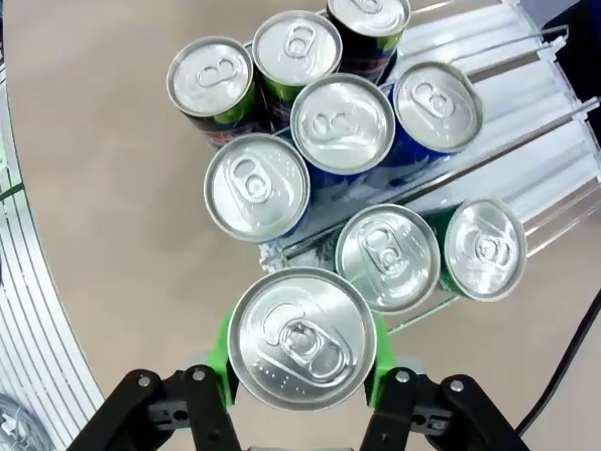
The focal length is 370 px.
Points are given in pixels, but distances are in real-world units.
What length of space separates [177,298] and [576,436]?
0.484m

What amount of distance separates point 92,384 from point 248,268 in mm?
364

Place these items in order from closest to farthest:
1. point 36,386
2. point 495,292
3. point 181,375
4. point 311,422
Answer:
1. point 181,375
2. point 495,292
3. point 311,422
4. point 36,386

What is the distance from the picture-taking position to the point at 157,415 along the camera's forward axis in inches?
3.71

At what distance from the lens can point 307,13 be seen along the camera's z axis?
0.632 feet

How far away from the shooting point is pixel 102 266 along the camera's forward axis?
0.318m

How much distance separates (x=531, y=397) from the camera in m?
0.294

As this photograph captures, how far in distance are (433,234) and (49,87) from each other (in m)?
0.426

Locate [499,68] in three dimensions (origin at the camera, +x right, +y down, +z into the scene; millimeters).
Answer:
(206, -163, 310)

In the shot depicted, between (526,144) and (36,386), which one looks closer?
(526,144)

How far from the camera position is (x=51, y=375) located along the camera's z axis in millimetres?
450

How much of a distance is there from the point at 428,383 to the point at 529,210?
0.278 metres

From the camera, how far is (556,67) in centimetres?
30.5

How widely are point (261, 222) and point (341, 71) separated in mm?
132

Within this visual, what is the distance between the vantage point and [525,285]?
0.986ft

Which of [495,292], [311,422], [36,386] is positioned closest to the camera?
[495,292]

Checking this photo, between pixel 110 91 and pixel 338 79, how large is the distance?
27.4 centimetres

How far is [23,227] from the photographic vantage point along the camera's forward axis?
1.513 ft

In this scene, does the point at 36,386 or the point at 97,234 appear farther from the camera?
the point at 36,386

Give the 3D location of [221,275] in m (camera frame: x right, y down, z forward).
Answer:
(-0.070, 0.044, 0.313)

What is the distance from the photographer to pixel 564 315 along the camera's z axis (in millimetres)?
297

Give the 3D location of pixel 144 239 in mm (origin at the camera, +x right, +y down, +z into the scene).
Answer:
(-145, 13, 317)

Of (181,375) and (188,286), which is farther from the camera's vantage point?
(188,286)
